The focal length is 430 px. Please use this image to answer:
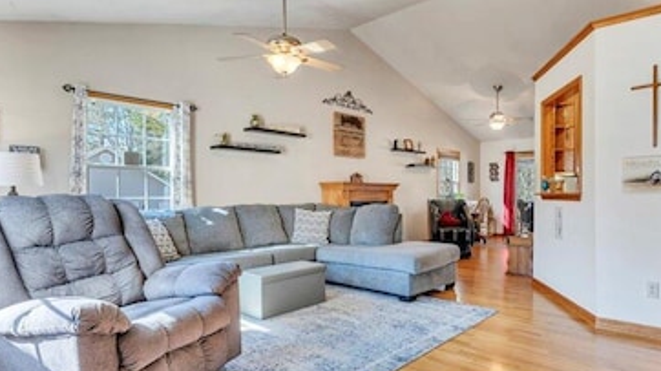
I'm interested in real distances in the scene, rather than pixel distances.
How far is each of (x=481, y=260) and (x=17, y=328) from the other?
220 inches

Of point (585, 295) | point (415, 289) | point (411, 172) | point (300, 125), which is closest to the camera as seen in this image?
point (585, 295)

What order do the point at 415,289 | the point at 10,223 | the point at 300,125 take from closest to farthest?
the point at 10,223 → the point at 415,289 → the point at 300,125

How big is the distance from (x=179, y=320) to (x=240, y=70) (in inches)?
151

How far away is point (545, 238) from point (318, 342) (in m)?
2.73

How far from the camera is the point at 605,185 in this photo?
3142mm

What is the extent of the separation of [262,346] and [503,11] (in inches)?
172

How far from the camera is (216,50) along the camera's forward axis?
5.10 m

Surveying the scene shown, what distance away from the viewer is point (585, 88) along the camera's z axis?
3400mm

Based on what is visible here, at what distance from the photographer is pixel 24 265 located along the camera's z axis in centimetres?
227

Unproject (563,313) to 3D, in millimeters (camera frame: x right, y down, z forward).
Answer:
(2037, 1112, 3487)

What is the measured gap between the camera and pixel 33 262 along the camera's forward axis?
231 cm

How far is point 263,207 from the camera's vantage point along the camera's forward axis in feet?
16.9

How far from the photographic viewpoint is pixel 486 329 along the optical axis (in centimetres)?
313

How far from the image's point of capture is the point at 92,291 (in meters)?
2.44

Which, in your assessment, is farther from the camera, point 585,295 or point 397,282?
point 397,282

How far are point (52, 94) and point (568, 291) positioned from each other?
496 centimetres

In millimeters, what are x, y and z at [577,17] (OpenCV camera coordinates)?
(2722, -1823, 4448)

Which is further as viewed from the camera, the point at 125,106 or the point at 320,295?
the point at 125,106

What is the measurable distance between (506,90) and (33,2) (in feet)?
19.8

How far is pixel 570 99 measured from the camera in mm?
4036

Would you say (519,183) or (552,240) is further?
(519,183)

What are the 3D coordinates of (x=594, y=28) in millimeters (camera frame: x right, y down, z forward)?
(2118, -1245, 3232)
